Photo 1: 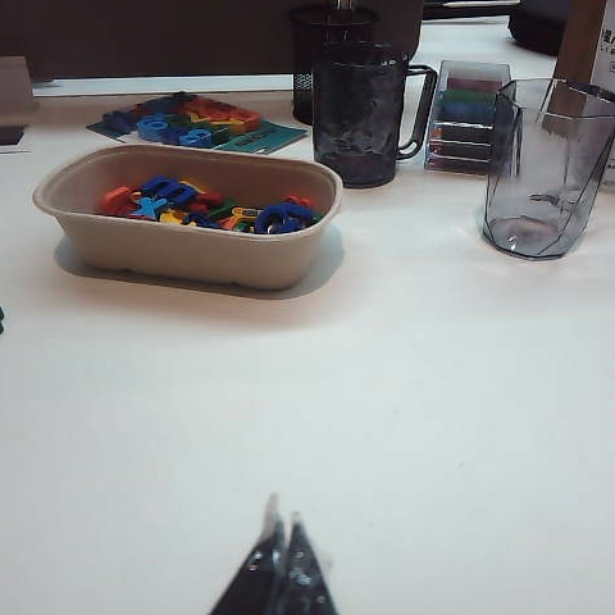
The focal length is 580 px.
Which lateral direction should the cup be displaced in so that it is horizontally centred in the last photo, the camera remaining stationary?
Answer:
left
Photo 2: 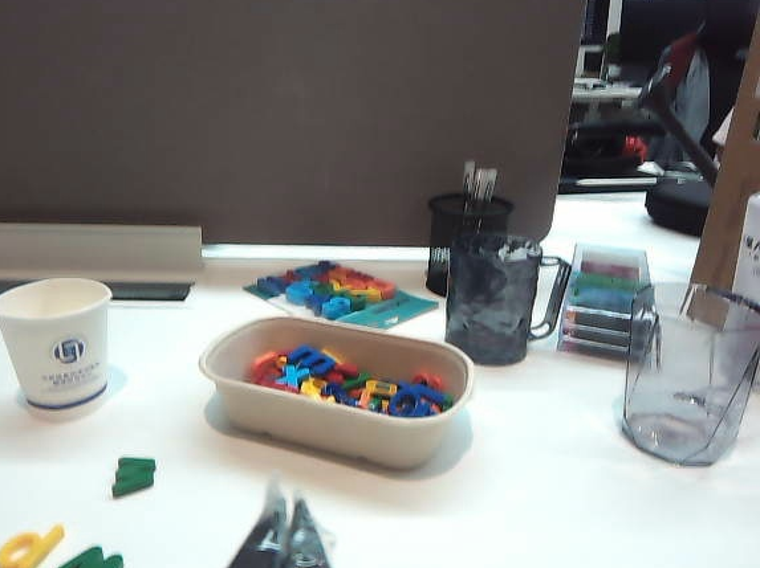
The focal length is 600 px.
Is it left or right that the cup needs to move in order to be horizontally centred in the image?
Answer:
right
